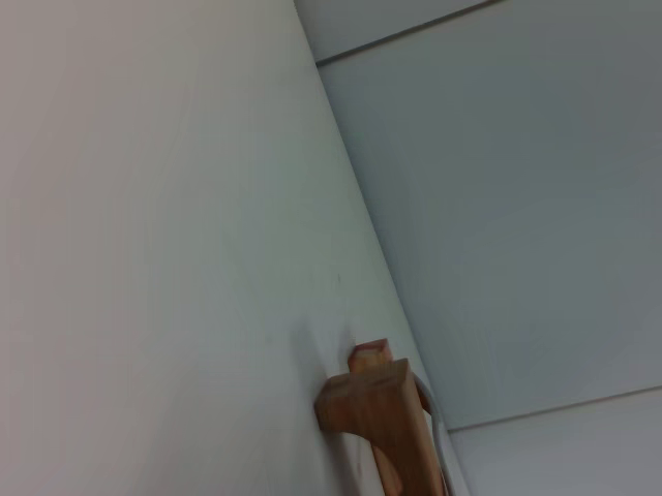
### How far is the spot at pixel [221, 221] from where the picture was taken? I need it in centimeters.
16.1 centimetres

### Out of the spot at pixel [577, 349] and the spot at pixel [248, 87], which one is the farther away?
the spot at pixel [577, 349]

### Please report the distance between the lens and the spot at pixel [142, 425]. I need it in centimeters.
10.0 centimetres

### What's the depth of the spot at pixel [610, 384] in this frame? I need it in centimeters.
59.9 centimetres

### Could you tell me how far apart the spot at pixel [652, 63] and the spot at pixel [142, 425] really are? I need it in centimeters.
45.6 centimetres

